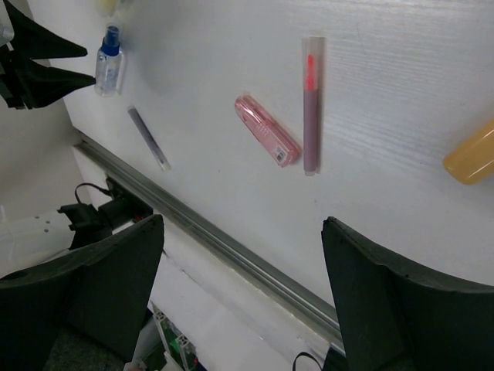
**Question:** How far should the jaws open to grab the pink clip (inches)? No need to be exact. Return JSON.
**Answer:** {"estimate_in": 1}

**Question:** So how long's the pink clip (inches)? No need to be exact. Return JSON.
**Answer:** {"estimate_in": 3}

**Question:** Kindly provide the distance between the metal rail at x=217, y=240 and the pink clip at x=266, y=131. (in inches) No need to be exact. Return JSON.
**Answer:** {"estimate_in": 10}

